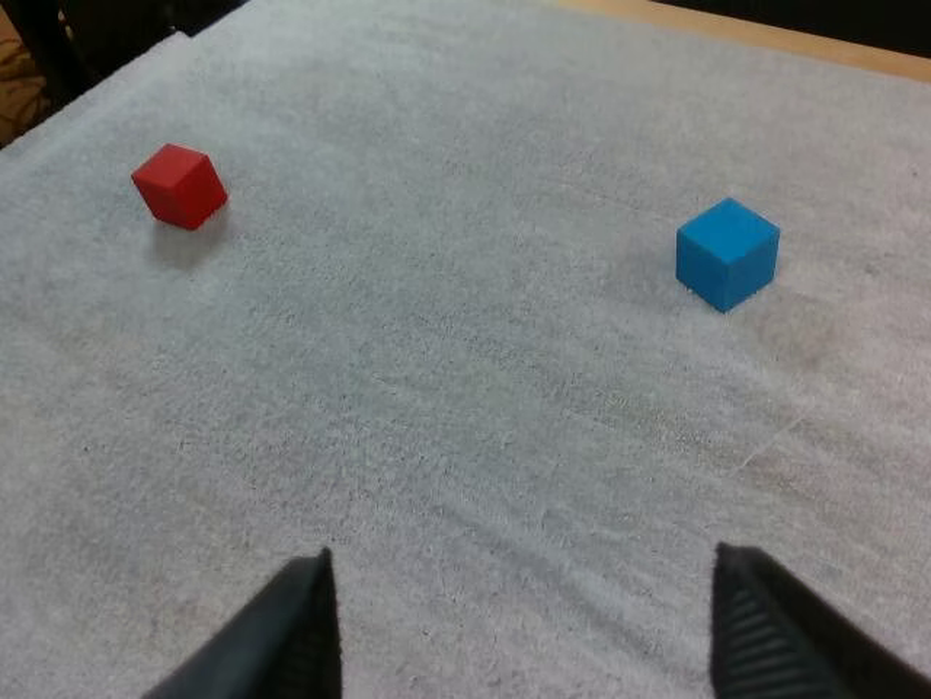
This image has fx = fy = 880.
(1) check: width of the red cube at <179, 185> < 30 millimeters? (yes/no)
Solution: No.
